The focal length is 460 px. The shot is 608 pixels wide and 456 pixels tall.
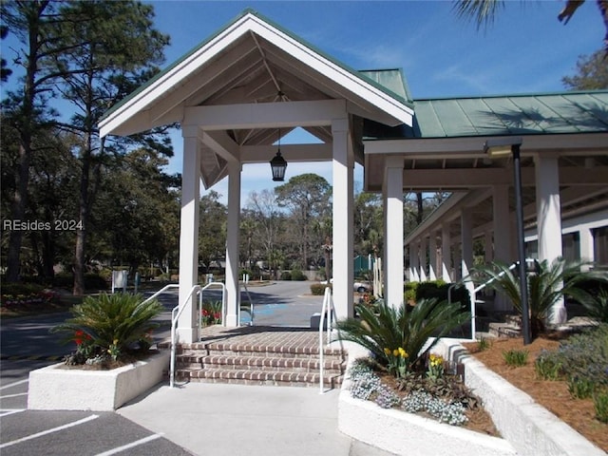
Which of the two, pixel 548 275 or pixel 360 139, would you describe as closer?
pixel 548 275

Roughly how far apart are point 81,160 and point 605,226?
24432 mm

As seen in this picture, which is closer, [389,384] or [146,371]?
[389,384]

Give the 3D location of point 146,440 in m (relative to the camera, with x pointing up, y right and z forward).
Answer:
(-2.10, -1.56, 4.58)

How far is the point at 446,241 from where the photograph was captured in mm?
18656

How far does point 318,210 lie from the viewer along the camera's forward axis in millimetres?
63781

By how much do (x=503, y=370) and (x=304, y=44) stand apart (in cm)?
524

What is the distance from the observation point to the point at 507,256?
35.5 feet

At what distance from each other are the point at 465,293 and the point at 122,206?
29.2 meters

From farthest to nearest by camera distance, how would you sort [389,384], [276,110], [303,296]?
1. [303,296]
2. [276,110]
3. [389,384]

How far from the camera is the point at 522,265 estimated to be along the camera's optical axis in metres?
5.75

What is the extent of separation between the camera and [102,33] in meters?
20.1

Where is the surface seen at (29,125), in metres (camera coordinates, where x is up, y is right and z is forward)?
(4.17, -11.20, 18.89)

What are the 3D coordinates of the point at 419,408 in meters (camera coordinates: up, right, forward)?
(-1.71, 1.10, 4.39)

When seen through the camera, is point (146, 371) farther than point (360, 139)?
No

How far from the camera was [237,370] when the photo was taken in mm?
6746

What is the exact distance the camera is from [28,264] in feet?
136

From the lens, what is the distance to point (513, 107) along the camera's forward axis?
9258mm

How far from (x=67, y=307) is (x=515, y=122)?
64.1 ft

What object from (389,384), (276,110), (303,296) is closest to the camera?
(389,384)

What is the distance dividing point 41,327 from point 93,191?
1365 cm

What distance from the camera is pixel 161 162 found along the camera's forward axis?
35.4m

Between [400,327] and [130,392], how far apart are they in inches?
137
